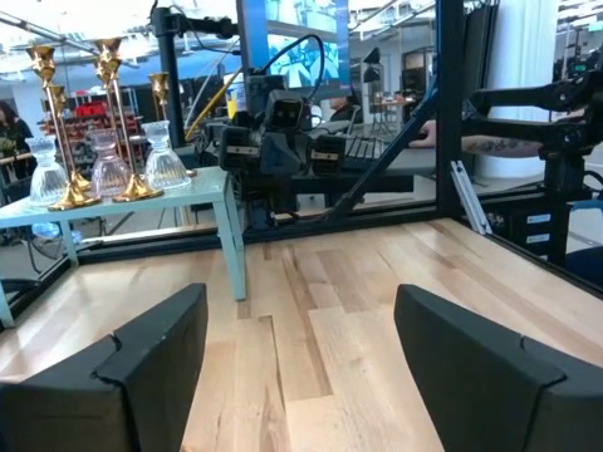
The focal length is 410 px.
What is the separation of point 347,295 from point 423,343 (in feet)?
1.43

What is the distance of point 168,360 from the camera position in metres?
0.07

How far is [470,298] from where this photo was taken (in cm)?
49.2

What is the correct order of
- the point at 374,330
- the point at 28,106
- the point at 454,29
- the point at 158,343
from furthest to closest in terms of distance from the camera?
the point at 28,106 > the point at 454,29 > the point at 374,330 > the point at 158,343

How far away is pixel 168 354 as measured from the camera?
0.239 feet

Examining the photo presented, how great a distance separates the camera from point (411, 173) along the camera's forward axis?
2.697 ft

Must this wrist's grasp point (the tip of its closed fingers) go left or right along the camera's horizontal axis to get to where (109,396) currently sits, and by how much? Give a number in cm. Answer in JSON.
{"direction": "left", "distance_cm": 2.6}

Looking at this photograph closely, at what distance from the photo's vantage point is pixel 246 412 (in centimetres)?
34.8

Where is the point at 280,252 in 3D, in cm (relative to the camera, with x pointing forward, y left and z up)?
(66.3, 3.5, -4.4)

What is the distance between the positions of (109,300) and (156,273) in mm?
88

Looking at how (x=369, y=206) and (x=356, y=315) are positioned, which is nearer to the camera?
(x=356, y=315)

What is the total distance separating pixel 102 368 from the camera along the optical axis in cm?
5.9

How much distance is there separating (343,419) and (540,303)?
0.27 m

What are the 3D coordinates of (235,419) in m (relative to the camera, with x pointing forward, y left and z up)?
(0.341, 0.057, -0.166)

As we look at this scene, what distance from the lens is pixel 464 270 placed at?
1.821ft

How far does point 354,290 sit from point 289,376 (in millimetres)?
178

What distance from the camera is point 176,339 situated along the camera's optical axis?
0.251 ft

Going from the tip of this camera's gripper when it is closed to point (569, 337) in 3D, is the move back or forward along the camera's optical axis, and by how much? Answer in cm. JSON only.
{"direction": "forward", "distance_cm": 29.5}

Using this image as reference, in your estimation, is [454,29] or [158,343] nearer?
[158,343]

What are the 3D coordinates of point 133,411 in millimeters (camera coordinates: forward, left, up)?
(58, 25, -28)

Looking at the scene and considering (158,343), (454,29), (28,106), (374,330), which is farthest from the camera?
(28,106)

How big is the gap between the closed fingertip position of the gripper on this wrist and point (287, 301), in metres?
0.42

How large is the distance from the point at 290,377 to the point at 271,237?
394 mm

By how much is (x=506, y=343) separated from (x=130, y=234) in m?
0.76

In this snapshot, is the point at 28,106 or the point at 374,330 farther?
the point at 28,106

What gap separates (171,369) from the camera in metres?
0.07

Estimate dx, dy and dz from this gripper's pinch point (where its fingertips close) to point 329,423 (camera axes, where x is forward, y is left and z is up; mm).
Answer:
(223, -22, -142)
